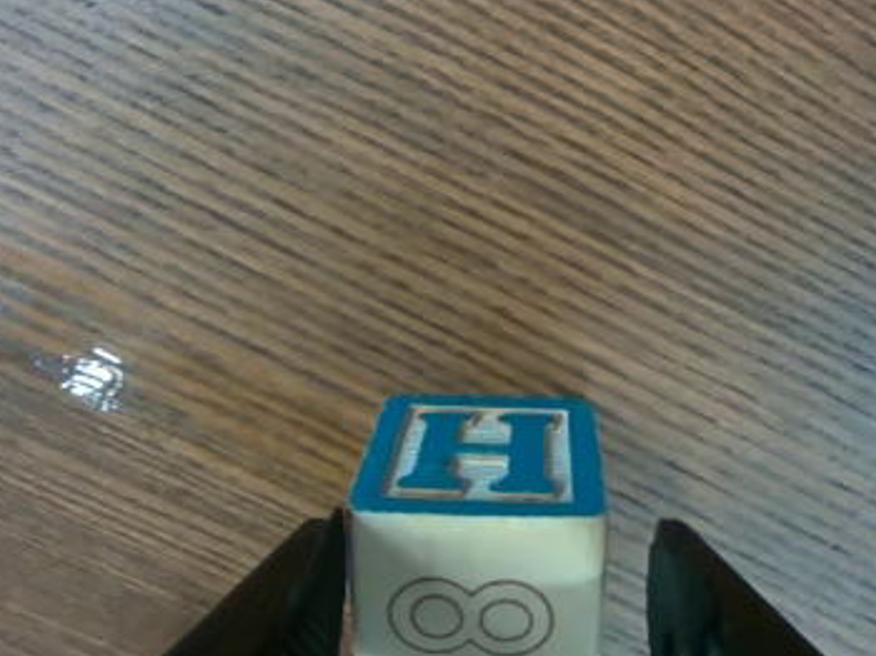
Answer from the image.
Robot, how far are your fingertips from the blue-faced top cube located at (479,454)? Looks like 13 mm.
